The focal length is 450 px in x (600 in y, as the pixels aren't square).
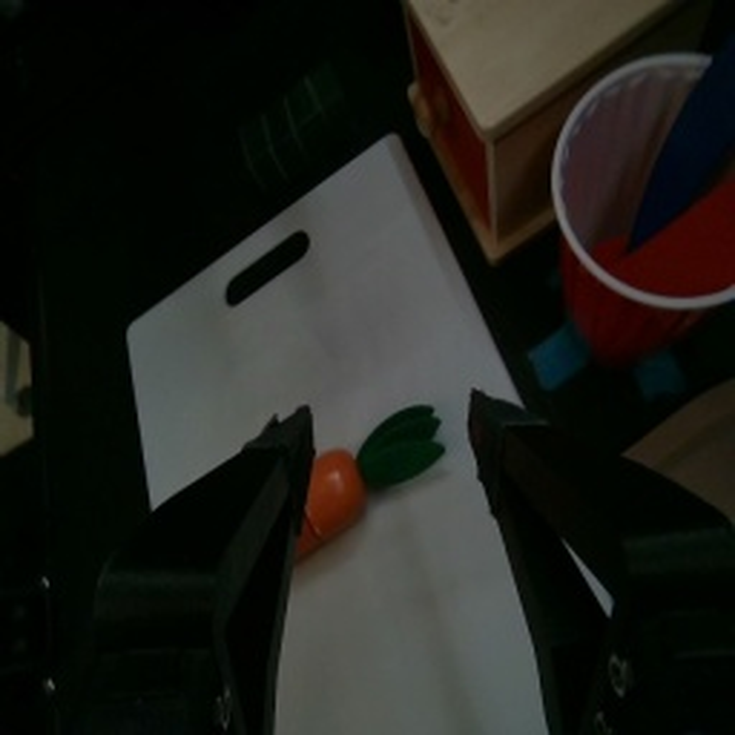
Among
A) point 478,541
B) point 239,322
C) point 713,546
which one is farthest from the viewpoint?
point 239,322

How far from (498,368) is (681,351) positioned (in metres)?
0.103

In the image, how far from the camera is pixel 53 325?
45.9 cm

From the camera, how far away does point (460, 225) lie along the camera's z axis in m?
0.333

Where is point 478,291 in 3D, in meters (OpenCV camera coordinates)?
(0.077, -0.040, 0.313)

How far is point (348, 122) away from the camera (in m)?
0.398

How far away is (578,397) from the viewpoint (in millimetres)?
270

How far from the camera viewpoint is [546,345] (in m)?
0.285

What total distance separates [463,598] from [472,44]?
232 mm

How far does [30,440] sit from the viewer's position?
1.366 ft

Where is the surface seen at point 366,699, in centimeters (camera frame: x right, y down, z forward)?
(-0.1, 14.5, 26.2)

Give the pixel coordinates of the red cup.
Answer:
(612, 314)

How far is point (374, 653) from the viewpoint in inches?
10.54

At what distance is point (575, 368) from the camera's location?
27.5 cm

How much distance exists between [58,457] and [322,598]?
278 millimetres

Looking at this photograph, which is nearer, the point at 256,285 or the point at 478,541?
the point at 478,541

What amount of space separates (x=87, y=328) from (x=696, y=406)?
1.626 ft

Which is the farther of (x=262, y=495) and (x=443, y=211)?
(x=443, y=211)
